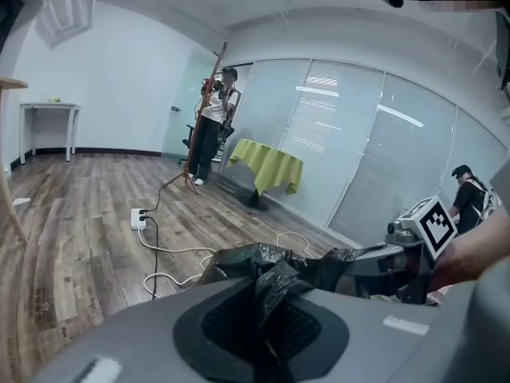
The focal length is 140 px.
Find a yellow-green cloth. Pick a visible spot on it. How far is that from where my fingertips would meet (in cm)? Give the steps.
Where the fingertips would meet: pixel (263, 274), depth ~ 11.0 cm
Yellow-green cloth: pixel (269, 162), depth ~ 135.4 cm
Forward = object depth - fingertip depth = 135.4 - 11.0 = 124.4 cm
Right of the fingertips ~ 14.6 cm
Down from the fingertips ~ -49.7 cm
Total distance = sqrt(forward**2 + right**2 + down**2) = sqrt(124.4**2 + 14.6**2 + (-49.7)**2) = 134.8 cm
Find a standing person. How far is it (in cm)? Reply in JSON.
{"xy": [212, 124], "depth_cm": 167.6}
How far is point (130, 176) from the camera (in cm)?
135.2
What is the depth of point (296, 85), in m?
1.800
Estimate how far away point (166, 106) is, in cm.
216.2
